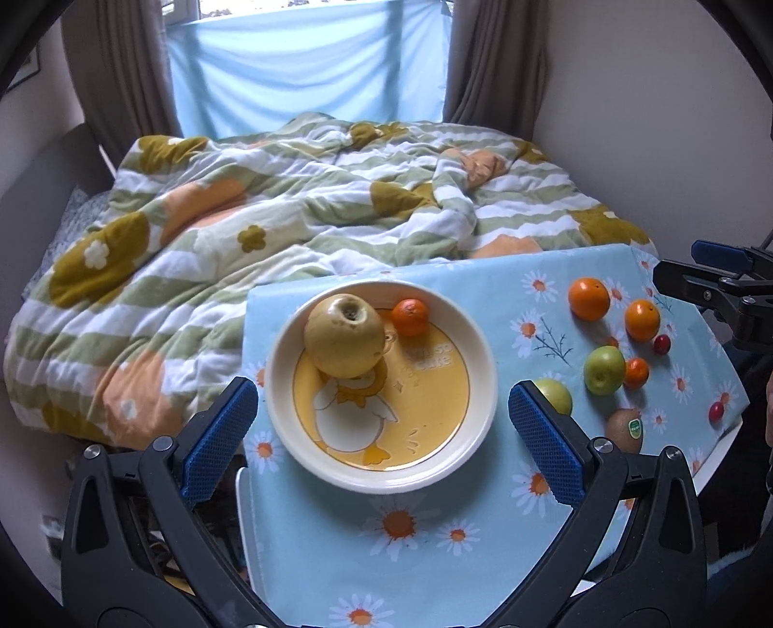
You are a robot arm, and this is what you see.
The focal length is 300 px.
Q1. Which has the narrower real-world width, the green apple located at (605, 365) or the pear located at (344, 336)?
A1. the green apple

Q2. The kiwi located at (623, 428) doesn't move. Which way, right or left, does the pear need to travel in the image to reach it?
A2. right

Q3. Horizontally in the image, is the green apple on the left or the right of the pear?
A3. right

